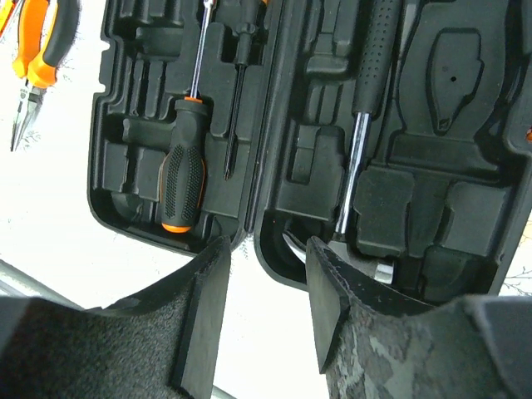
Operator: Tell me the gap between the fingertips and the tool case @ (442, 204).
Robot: ~0.112 meters.
